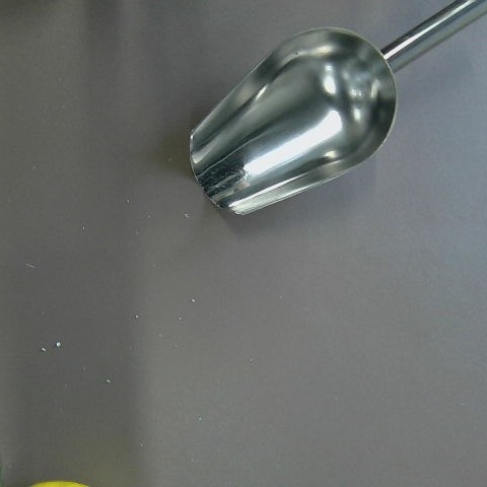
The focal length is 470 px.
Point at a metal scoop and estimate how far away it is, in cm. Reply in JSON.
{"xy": [296, 118], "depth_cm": 32.4}
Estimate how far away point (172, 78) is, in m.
0.349
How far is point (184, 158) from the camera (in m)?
0.348
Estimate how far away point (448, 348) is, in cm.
35.6
